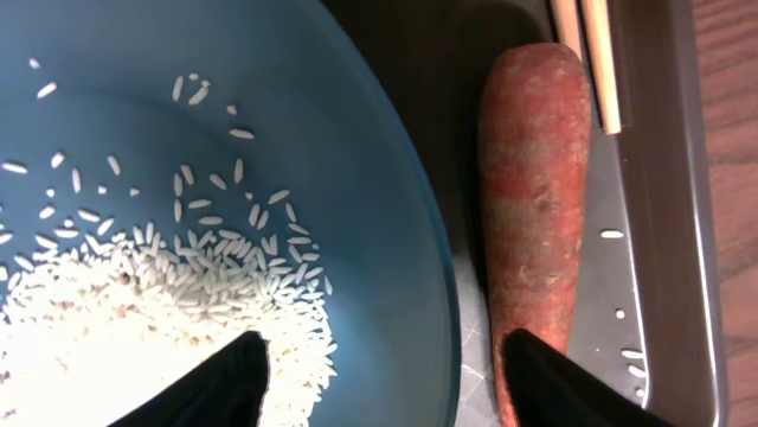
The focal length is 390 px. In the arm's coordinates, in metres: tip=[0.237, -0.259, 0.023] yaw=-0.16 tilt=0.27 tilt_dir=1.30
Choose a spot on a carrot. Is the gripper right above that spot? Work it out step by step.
Carrot: at (535, 120)
Spot straight below the gripper: (376, 316)
Offset right in the picture: about 0.035 m
Offset up in the picture: about 0.056 m
Picture right, in the arm's axes = (cos(yaw), sin(yaw)) = (cos(-0.16), sin(-0.16)) = (0.987, -0.159)
Picture up, in the arm's axes = (-sin(yaw), cos(yaw)) = (0.159, 0.987)
Move = offset right * picture right + offset up * picture up = 0.035 * (0.987, -0.159) + 0.056 * (0.159, 0.987) = (0.043, 0.050) m
Goal = tip + move = (0.237, -0.259) + (0.043, 0.050) = (0.280, -0.209) m
Length of the move = sqrt(0.043^2 + 0.050^2) = 0.066 m
Lined up (within 0.02 m)? 0.066 >= 0.02, so no
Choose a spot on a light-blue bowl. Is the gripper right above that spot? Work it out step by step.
Light-blue bowl: at (272, 51)
Spot straight below the gripper: (376, 316)
Offset right in the picture: about -0.028 m
Offset up in the picture: about 0.074 m
Picture right, in the arm's axes = (cos(yaw), sin(yaw)) = (cos(-0.16), sin(-0.16)) = (0.987, -0.159)
Picture up, in the arm's axes = (-sin(yaw), cos(yaw)) = (0.159, 0.987)
Move = offset right * picture right + offset up * picture up = -0.028 * (0.987, -0.159) + 0.074 * (0.159, 0.987) = (-0.016, 0.077) m
Goal = tip + move = (0.237, -0.259) + (-0.016, 0.077) = (0.221, -0.182) m
Length of the move = sqrt((-0.016)^2 + 0.077^2) = 0.079 m
Lined up (within 0.02 m)? 0.079 >= 0.02, so no
